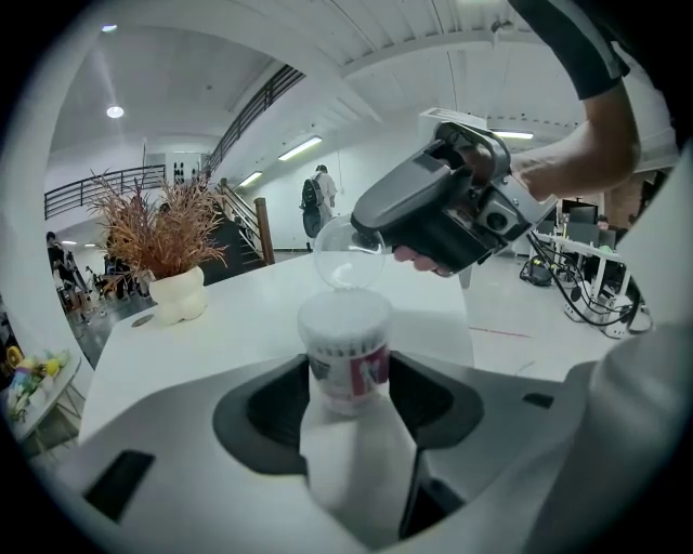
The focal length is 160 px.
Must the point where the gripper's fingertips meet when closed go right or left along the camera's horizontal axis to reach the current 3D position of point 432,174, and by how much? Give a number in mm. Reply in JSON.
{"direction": "right", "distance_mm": 51}

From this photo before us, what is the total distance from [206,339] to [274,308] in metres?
0.117

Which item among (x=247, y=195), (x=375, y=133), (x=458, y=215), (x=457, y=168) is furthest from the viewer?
(x=247, y=195)

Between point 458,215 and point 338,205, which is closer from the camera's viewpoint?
point 458,215

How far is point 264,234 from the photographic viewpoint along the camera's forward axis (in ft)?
8.992

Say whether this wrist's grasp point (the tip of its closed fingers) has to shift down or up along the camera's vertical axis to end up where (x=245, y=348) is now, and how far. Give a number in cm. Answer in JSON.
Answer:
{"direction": "down", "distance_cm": 3.4}

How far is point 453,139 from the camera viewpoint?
0.331 ft

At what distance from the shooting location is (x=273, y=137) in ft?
7.941

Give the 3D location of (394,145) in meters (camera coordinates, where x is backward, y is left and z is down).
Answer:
(-2.239, -0.770, -2.202)

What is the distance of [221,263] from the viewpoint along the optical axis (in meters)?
0.737

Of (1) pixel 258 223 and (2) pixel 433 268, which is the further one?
(1) pixel 258 223

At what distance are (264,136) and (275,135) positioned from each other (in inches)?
8.13

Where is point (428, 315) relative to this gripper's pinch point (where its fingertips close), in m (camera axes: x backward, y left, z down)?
(-0.102, -0.103, 0.000)

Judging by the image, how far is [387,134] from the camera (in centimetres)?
221.7

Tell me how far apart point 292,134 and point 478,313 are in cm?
411.8

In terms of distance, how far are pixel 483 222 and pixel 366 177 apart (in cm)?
312.2

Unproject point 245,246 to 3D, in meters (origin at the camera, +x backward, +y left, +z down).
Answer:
(-2.899, 2.043, -0.617)

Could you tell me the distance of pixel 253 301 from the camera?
29.4 centimetres

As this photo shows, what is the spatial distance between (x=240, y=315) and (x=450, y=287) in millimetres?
387

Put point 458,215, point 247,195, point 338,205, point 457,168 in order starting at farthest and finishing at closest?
point 247,195 → point 338,205 → point 458,215 → point 457,168

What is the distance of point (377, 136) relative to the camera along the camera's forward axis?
230.8 cm

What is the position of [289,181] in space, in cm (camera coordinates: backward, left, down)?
(-358.1, 145.4, -238.2)

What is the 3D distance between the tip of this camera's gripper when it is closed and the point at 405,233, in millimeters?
102

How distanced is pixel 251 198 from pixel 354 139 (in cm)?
387.5

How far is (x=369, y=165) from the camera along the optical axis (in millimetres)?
2576

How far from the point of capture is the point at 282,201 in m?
3.916

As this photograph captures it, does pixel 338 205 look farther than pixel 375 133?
Yes
